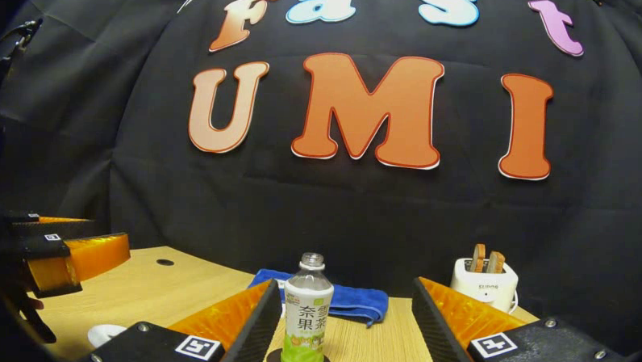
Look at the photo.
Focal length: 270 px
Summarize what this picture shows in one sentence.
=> A gripper with orange fingers faces a wooden table holding a labelled bottle, a blue cloth and a white toaster, in front of a black backdrop decorated with colourful letters.
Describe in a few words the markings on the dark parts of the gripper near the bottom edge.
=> Black-and-white square markers
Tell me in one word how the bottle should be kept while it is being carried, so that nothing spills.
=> Upright
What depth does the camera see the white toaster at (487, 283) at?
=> 30.8 cm.
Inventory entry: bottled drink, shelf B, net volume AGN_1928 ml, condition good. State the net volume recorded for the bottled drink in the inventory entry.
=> The recorded net volume is AGN_1928 ml.
